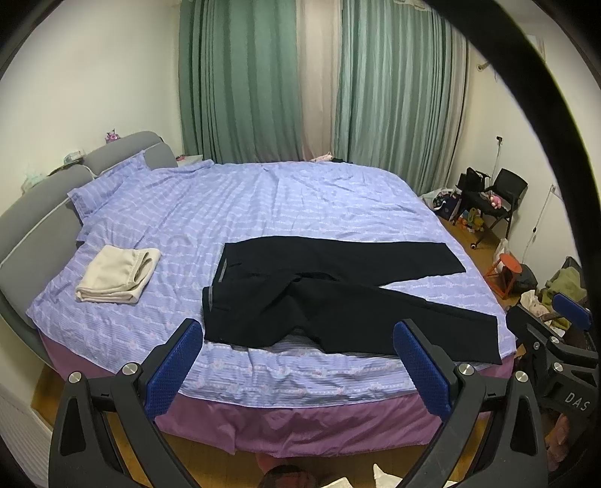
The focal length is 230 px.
(1) The folded cream garment seen at (118, 277) vs the point at (315, 198): is the first one nearer the camera? Format: JSON
Solution: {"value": true}
(2) Distance from camera to the point at (180, 164): does it exceed 1 metre? Format: JSON
Solution: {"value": true}
(3) Say how far the point at (293, 211) is from the folded cream garment seen at (118, 277). Report lengths in m. Format: JSON
Solution: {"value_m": 0.75}
(4) Is the point at (395, 146) more in the foreground than the point at (293, 211)? Format: JSON
Solution: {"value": false}
(5) how far is it the point at (395, 146) to the point at (402, 139)
Report lengths in m. Format: JSON
Solution: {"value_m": 0.13}
(6) How far is the point at (403, 174) from me, looking through this camera in m? Format: JSON
Solution: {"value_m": 2.42}
